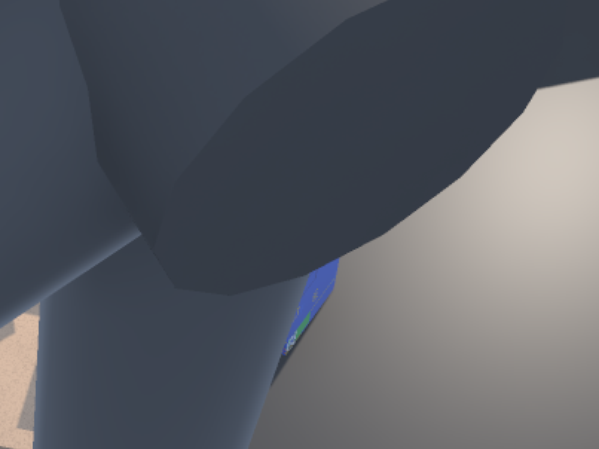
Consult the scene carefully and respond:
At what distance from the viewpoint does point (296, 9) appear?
242 mm

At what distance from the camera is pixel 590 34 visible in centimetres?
119.0

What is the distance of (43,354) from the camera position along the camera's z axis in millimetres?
429

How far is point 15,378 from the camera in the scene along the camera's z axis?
39.74 inches

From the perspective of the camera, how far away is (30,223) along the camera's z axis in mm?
278

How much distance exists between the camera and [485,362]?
3.418 ft

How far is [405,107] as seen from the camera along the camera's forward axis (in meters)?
0.278
